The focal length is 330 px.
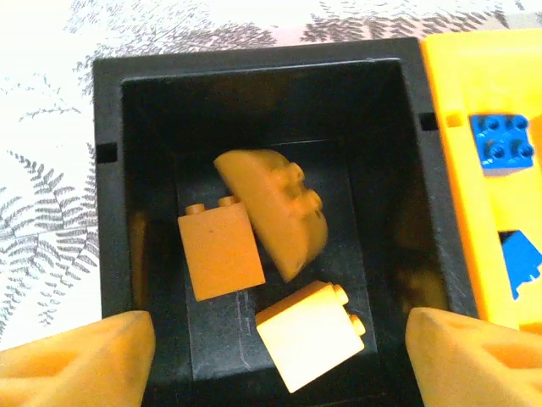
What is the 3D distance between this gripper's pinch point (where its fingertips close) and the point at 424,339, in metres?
0.038

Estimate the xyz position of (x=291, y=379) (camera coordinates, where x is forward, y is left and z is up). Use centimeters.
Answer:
(14.1, -0.8, -7.5)

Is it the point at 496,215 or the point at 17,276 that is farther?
the point at 496,215

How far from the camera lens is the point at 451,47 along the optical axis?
0.123m

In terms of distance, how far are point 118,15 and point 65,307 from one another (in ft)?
0.568

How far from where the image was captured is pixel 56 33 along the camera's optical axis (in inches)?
7.73

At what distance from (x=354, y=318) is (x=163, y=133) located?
123 mm

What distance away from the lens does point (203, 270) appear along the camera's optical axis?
14.5 centimetres

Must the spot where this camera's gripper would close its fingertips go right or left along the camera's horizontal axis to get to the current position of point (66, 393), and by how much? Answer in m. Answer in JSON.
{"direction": "left", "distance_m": 0.039}

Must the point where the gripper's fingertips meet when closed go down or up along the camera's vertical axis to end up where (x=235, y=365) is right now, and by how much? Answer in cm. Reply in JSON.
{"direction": "down", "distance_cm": 4.9}

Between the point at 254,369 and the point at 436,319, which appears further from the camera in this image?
the point at 254,369

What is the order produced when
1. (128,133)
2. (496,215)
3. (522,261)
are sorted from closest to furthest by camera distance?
(128,133)
(522,261)
(496,215)

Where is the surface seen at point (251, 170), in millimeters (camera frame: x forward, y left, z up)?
(152, 10, 15)

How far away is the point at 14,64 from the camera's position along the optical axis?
191 millimetres

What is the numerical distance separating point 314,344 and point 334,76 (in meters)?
0.111

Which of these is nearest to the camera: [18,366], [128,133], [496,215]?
[18,366]

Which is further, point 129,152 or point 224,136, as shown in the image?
point 224,136

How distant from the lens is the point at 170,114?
0.136 m

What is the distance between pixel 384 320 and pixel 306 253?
0.179 feet

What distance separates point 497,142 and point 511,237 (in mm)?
55

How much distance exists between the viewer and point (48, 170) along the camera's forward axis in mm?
182

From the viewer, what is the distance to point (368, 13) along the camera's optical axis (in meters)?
0.214

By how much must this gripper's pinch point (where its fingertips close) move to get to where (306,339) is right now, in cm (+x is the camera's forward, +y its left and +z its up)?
(5.0, -1.2, -2.5)

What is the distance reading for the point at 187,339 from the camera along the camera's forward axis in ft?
0.553

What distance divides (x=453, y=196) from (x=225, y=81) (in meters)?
0.091

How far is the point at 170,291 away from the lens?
14.8cm

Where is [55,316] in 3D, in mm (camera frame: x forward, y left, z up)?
(170, 114, -58)
